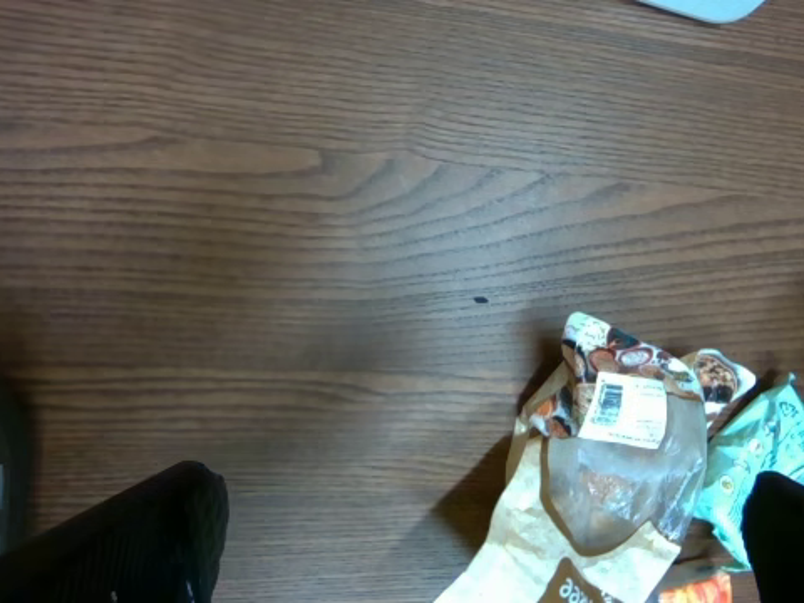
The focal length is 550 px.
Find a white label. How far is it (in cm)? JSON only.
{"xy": [625, 412], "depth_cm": 29.1}
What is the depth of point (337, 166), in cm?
30.4
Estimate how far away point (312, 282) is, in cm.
30.4
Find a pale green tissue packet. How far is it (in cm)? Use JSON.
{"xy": [771, 441], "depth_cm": 34.9}
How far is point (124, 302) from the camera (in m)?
0.284
